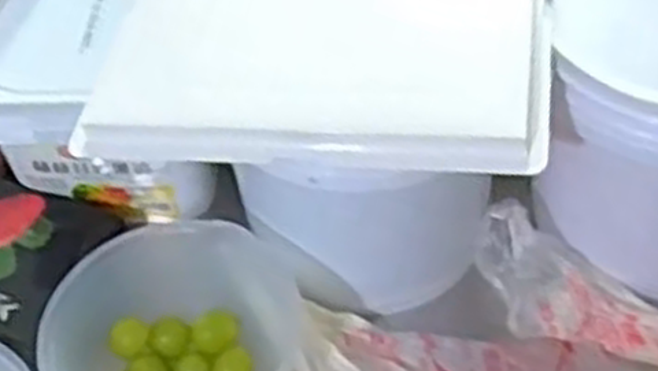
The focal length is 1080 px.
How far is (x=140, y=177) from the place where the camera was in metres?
0.794

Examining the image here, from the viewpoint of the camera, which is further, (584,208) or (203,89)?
(584,208)

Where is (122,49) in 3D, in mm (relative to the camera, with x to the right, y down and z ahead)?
(-131, -86, 685)

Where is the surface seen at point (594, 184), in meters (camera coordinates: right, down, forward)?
(0.177, -0.001, 0.720)

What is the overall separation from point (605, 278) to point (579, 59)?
17.7 centimetres

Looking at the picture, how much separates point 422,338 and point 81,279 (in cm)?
22.5

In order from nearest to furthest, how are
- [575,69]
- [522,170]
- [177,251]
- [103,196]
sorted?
1. [522,170]
2. [575,69]
3. [177,251]
4. [103,196]

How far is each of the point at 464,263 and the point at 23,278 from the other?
1.018 ft

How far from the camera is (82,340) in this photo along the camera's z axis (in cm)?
69.9

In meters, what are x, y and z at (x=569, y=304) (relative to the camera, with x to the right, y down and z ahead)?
(0.159, 0.079, 0.718)

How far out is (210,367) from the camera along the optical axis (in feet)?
2.339

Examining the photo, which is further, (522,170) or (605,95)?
(605,95)

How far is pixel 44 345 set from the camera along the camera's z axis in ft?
2.183

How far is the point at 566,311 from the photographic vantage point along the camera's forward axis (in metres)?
0.719

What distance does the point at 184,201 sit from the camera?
821mm

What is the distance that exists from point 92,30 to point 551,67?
0.329m

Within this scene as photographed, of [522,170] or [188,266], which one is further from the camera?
[188,266]

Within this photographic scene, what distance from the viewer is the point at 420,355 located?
717 millimetres

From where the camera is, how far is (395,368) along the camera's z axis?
714 millimetres

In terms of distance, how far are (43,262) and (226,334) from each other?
15.7 centimetres

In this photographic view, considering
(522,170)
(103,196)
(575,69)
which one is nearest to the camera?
(522,170)

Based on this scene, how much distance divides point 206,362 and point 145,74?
0.192 m

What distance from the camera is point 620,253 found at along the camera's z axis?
0.741m
